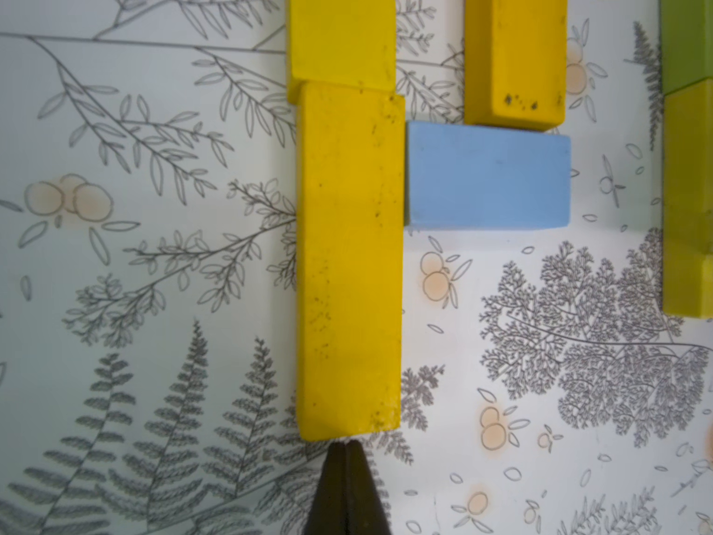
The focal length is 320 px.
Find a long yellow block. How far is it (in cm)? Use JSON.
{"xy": [349, 119], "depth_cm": 8.5}
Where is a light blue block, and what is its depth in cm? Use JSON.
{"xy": [486, 177], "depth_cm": 9.8}
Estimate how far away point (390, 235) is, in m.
0.09
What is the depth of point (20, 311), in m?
0.08
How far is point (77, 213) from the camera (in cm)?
8.2
